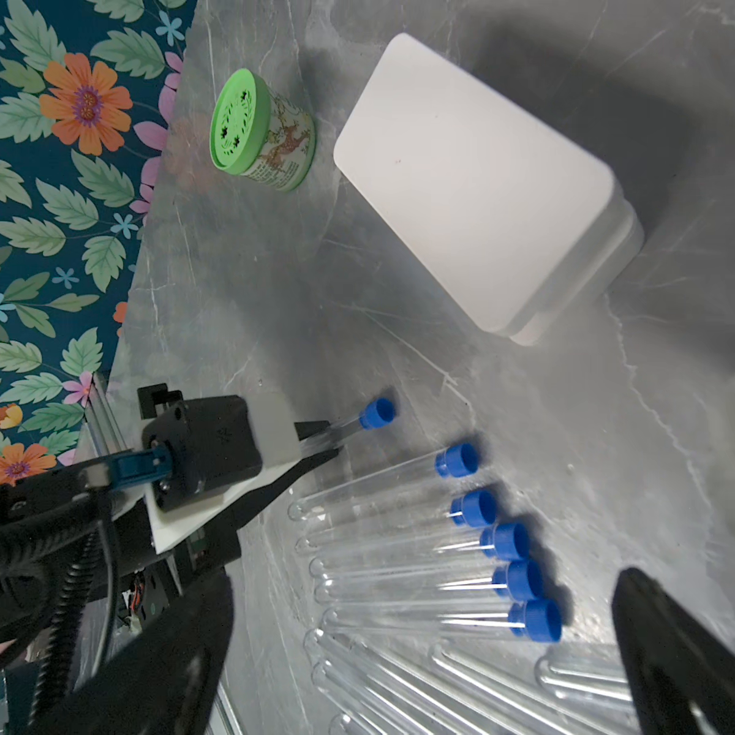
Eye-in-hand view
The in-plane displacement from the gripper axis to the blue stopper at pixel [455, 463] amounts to 2.1 cm right and 4.9 cm down.
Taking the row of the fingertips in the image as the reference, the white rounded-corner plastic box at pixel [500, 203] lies above it.
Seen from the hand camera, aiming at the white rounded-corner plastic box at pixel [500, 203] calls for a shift up.
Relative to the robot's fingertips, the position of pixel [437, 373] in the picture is higher.
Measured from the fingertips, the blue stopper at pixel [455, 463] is 11.5 cm away.
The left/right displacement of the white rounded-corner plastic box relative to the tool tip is 3.2 cm right.
